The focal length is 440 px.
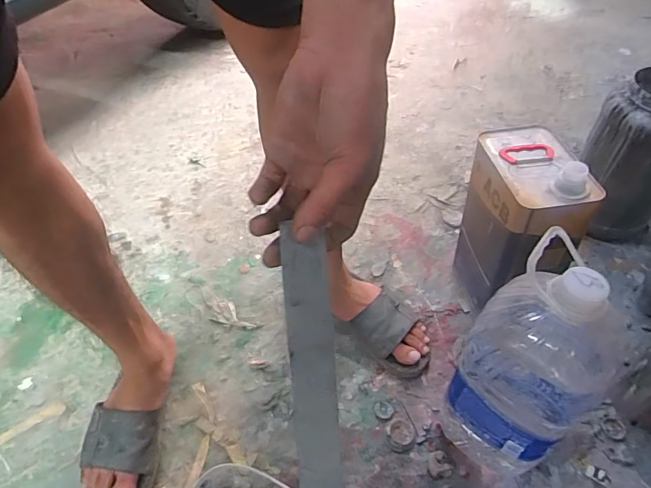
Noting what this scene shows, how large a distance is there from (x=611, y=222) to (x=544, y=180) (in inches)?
14.60

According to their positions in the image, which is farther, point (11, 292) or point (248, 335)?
point (11, 292)

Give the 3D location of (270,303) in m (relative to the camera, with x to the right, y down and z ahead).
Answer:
(-0.101, 0.110, 0.823)

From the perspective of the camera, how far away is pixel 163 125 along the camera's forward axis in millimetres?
1186

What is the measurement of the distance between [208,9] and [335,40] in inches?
49.17

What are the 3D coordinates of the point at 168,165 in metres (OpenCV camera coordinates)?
(-0.380, -0.189, 1.082)

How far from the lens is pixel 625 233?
892mm

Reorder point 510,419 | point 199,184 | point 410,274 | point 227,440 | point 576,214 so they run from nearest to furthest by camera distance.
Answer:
1. point 510,419
2. point 576,214
3. point 227,440
4. point 410,274
5. point 199,184

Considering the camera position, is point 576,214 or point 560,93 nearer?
point 576,214

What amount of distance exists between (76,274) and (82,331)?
0.35 meters

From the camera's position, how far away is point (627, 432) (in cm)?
65.4

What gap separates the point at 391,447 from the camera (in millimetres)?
647

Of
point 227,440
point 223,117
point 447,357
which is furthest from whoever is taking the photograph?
point 223,117

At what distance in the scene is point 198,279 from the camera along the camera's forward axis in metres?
0.85

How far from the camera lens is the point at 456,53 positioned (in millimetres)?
1379

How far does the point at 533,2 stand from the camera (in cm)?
157.9

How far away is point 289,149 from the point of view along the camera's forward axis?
12.47 inches

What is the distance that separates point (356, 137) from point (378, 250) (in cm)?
63.0

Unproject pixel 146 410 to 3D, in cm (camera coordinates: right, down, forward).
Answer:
(-25.3, 23.6, 62.8)

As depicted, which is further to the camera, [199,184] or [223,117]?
[223,117]

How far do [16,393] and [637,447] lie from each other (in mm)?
960

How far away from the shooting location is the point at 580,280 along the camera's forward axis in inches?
16.18

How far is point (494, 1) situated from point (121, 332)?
65.32 inches
